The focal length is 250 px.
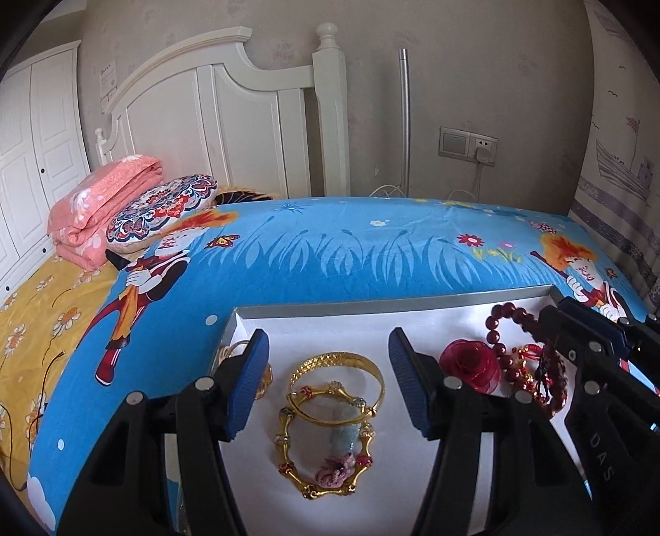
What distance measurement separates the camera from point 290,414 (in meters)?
0.140

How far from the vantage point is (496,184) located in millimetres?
612

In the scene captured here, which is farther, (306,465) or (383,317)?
(383,317)

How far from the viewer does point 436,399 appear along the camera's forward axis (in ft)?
0.236

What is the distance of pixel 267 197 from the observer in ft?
2.408

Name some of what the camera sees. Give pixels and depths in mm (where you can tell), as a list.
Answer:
- white tray (371,311): 187 mm
- red cord ornament (540,379)
- gold bangle (338,384)
- plug (484,154): 572 mm
- patterned cushion (161,206): 521 mm
- white headboard (231,120): 697 mm

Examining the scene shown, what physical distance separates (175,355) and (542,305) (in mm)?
344

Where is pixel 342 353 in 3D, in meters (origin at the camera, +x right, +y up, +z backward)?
(0.010, -0.057, -0.171)

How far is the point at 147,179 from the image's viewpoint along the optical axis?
82.9 cm

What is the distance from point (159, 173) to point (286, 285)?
1.072m

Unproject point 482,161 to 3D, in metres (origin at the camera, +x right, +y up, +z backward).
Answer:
(0.435, 0.312, -0.577)

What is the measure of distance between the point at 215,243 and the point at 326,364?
0.777 ft

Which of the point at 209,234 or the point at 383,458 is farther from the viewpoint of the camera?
the point at 209,234

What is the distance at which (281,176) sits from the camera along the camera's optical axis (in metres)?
0.781

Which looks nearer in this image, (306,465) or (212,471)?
(212,471)

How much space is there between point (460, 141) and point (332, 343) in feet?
2.246

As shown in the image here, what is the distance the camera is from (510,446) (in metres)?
0.046

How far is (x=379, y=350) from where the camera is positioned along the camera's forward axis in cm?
17.7
